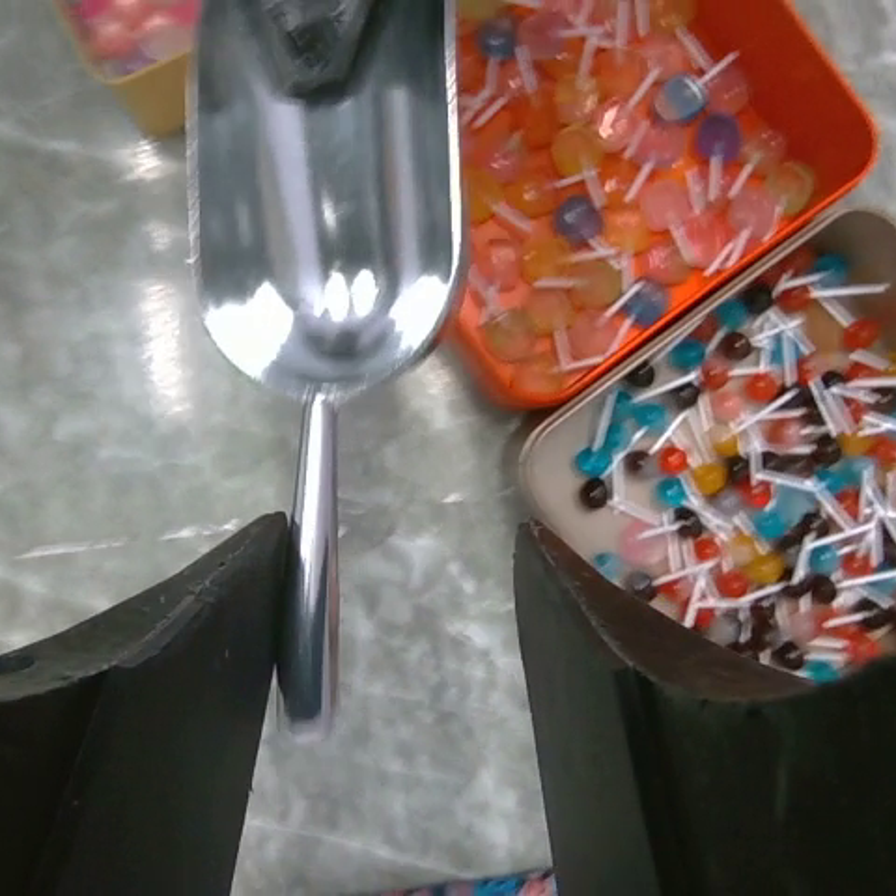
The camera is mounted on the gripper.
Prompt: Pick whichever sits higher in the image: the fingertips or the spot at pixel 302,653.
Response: the fingertips

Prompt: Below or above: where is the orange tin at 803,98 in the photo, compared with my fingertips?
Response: above

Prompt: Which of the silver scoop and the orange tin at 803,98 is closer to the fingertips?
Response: the silver scoop

